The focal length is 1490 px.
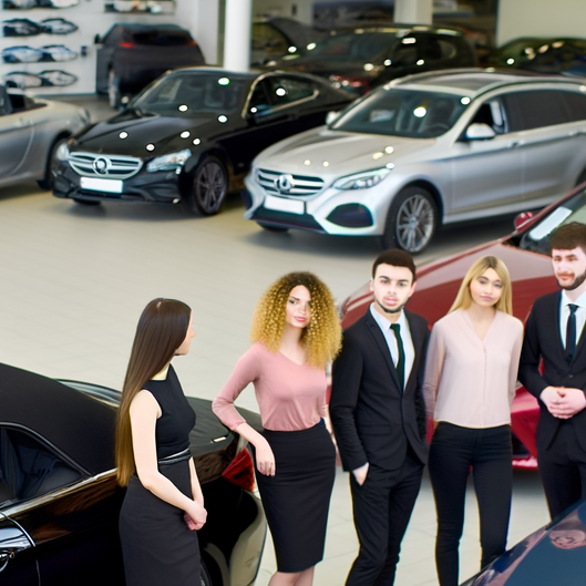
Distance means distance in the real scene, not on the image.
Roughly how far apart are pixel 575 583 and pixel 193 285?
28.9 ft

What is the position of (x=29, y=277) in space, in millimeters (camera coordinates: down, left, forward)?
(-140, 2334, 13118)

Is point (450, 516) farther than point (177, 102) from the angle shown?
No

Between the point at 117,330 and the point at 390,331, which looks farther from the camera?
the point at 117,330

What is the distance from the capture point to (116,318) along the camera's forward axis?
461 inches

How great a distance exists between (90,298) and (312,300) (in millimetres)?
7184

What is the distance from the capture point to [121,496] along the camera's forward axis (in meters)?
5.21

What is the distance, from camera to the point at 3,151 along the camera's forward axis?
54.6 ft

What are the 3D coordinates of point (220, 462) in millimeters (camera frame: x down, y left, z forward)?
(642, 272, 5624)

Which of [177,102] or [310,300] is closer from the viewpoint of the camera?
[310,300]

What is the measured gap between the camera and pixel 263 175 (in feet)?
47.1

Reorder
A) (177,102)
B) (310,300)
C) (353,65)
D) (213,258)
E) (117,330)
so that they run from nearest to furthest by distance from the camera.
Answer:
1. (310,300)
2. (117,330)
3. (213,258)
4. (177,102)
5. (353,65)

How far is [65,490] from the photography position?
5.06 m

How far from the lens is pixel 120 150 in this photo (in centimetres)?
1576

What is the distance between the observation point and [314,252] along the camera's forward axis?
1482cm

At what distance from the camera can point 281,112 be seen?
16989mm

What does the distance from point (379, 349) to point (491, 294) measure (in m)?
0.52

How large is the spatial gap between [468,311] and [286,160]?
28.2 ft

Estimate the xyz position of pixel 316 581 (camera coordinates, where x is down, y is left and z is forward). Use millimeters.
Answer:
(1323, -108, 6820)

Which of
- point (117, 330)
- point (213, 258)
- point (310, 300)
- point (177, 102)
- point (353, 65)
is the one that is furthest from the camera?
point (353, 65)

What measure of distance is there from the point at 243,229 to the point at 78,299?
3.80m

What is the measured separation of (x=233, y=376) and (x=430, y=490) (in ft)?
9.78

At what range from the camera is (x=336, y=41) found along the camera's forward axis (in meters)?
21.6
